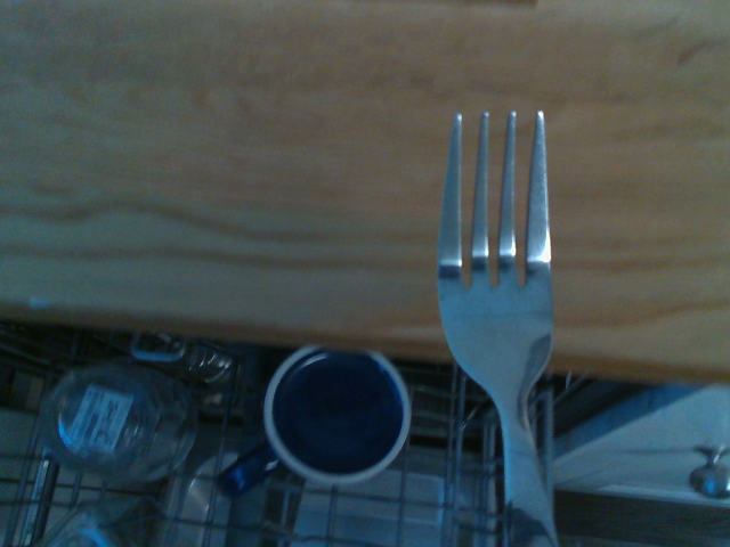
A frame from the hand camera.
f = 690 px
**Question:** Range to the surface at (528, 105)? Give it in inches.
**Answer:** Roughly 11 in from the viewpoint.

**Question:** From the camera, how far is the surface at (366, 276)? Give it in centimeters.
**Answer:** Close to 25 cm.

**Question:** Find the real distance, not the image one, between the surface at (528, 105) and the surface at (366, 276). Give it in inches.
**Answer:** They're about 4 in apart.

